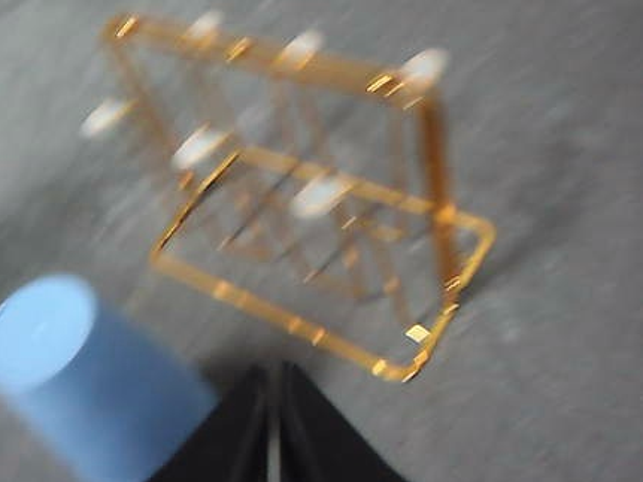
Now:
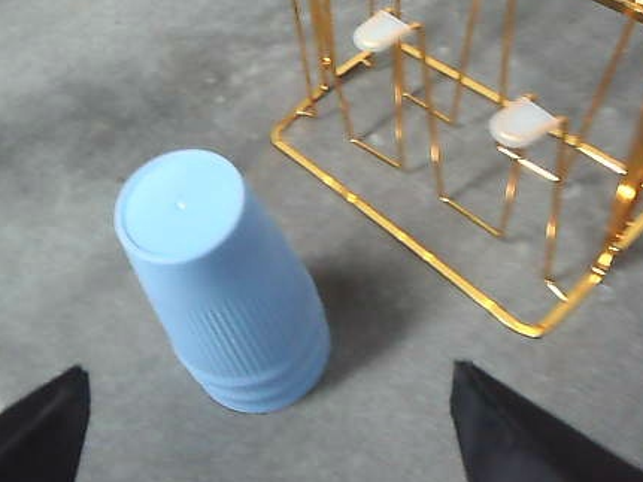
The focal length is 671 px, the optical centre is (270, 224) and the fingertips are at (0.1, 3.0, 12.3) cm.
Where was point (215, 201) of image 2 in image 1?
[69, 319]
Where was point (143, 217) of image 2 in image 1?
[6, 349]
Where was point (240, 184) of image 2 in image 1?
[93, 298]
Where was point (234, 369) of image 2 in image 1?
[130, 476]
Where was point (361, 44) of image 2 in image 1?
[183, 163]
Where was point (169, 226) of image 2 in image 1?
[30, 350]
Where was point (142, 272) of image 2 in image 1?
[15, 399]
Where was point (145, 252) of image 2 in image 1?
[12, 379]
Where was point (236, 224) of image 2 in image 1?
[90, 334]
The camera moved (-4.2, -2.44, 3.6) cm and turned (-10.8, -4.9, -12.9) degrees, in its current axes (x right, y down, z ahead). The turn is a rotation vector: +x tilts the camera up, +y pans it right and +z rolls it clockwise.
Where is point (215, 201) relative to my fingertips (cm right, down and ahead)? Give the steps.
Match in image 1: (69, 319)
Lens distortion: small
Without the rotation = (69, 319) rotated by (10.8, 4.9, 12.9) degrees = (129, 152)
Shift in x = 129 - 215 = -86 px
Pixels from centre = 129 - 270 = -141 px
Depth = (focal length · move right - pixels from centre · move ahead) / shift = (671 · (-4.2) - (-141) · 3.6) / (-86) = (-2818.2 - (-507.6)) / (-86) = -2310.6 / (-86) = 26.9 cm
Right of the camera = (x - centre x) · depth / focal length = (215 - 270) · 26.9 / 671 = -2.2 cm
Down from the camera = (y - centre y) · depth / focal length = (201 - 224) · 26.9 / 671 = -0.9 cm
Offset = (right, down, depth) - fingertips = (-2.2, -0.9, 26.9) - (0.1, 3.0, 12.3) = (-2.3, -3.9, 14.6) cm
Between the fingers? no
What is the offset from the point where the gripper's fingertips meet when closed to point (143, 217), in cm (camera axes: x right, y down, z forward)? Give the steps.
Match in image 1: (6, 349)
Lens distortion: small
Without the rotation = (6, 349) rotated by (10.8, 4.9, 12.9) degrees = (66, 167)
Shift in x = 66 - 143 = -77 px
Pixels from centre = 66 - 270 = -204 px
Depth = (focal length · move right - pixels from centre · move ahead) / shift = (671 · (-4.2) - (-204) · 3.6) / (-77) = (-2818.2 - (-734.4)) / (-77) = -2083.8 / (-77) = 27.1 cm
Right of the camera = (x - centre x) · depth / focal length = (143 - 270) · 27.1 / 671 = -5.1 cm
Down from the camera = (y - centre y) · depth / focal length = (217 - 224) · 27.1 / 671 = -0.3 cm
Offset = (right, down, depth) - fingertips = (-5.1, -0.3, 27.1) - (0.1, 3.0, 12.3) = (-5.2, -3.3, 14.8) cm
Between the fingers? no
